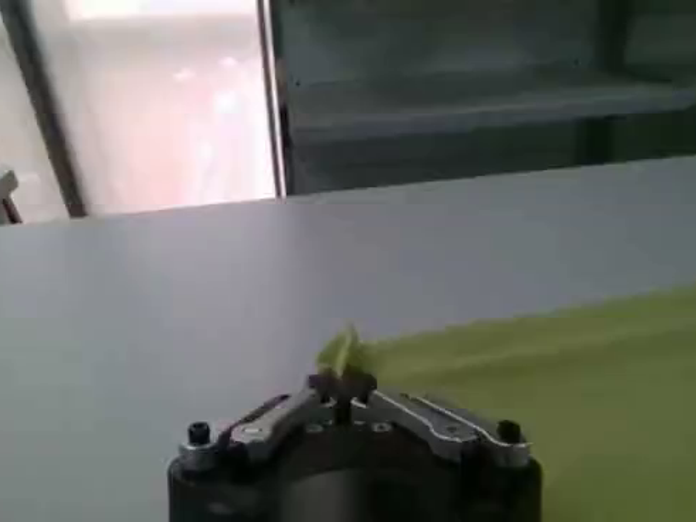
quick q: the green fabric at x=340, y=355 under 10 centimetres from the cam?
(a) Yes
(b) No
b
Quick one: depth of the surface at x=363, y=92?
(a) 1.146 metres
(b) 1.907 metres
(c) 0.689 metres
a
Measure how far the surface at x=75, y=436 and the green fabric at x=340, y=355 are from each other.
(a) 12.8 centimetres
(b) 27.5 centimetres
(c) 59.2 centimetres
a
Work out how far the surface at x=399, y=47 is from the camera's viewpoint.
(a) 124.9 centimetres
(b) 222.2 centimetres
a
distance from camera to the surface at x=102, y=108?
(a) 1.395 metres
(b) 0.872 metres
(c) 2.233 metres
a
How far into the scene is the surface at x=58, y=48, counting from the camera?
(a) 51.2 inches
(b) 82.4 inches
a
